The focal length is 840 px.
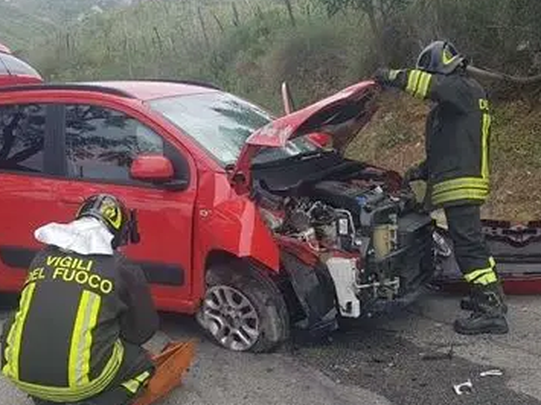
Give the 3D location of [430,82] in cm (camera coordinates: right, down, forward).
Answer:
(96, -72, 510)

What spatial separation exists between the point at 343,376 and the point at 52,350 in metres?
1.74

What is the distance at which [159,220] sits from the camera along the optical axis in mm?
5027

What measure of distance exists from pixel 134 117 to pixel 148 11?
2934 centimetres

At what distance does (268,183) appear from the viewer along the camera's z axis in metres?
5.14

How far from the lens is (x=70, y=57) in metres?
26.2

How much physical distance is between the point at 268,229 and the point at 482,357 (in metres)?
1.42

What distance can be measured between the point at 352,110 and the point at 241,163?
1010mm

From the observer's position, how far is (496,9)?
9777 millimetres

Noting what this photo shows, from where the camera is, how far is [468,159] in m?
5.24

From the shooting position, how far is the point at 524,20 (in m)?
9.48

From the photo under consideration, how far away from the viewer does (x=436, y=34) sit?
10947mm

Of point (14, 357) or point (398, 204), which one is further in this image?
point (398, 204)

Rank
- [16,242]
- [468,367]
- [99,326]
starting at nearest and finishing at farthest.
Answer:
1. [99,326]
2. [468,367]
3. [16,242]

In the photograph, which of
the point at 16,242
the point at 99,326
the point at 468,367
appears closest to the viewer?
the point at 99,326

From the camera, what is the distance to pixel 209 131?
5.37 meters

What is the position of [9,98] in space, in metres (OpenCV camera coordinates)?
(-1.83, -0.73, 5.83)

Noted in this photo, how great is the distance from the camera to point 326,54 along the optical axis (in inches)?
559

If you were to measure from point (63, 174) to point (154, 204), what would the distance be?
0.79 meters

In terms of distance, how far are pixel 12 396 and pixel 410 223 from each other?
2596 mm

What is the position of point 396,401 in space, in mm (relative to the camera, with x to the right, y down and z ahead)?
(640, 1009, 4311)

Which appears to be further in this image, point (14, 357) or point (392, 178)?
point (392, 178)
